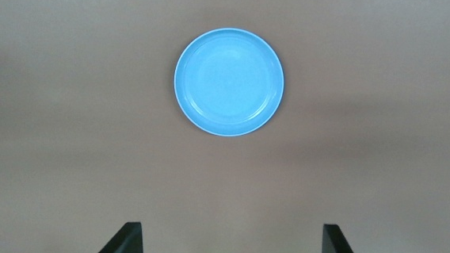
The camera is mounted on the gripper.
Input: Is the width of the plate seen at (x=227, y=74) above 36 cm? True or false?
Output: False
